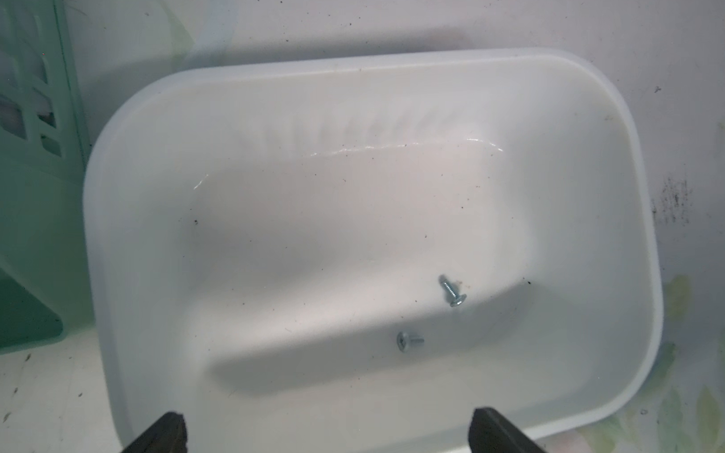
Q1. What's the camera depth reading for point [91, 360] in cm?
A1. 14.8 cm

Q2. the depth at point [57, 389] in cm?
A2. 14.3 cm

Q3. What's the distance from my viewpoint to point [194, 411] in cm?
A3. 15.1 cm

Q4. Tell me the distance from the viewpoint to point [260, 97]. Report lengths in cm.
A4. 13.1 cm

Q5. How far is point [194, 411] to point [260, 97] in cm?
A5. 15.7 cm

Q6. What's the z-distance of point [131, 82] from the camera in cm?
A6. 16.3 cm

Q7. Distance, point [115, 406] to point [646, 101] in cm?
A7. 37.1 cm

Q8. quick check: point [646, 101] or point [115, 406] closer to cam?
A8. point [115, 406]

